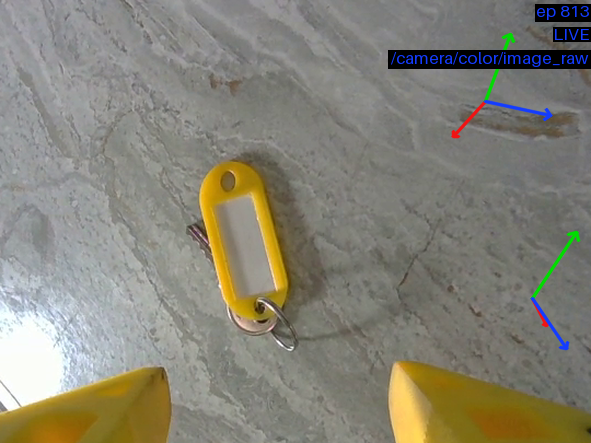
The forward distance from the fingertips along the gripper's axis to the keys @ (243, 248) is 4.7 cm.
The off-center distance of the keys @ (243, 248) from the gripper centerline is 1.1 cm left.
